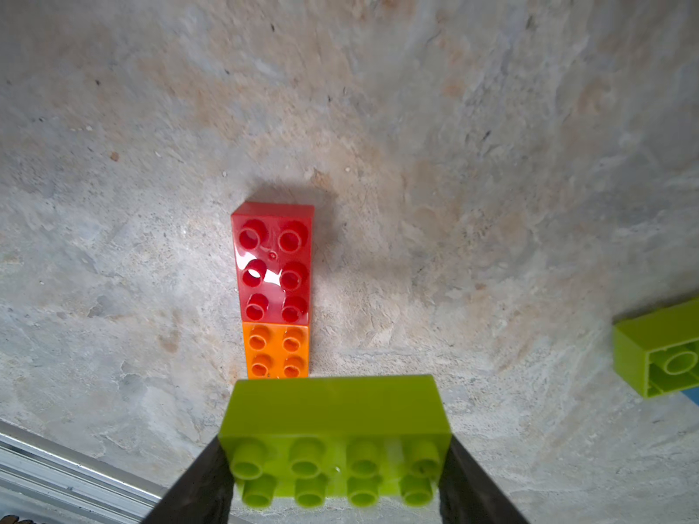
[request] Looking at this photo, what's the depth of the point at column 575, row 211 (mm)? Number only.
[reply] 140
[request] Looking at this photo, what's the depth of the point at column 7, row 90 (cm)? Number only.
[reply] 11.3
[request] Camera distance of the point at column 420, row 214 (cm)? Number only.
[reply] 13.8
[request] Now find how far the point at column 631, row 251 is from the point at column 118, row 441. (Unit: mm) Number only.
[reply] 326
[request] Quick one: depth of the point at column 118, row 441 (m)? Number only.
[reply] 0.194
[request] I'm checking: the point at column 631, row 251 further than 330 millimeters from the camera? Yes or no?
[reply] no
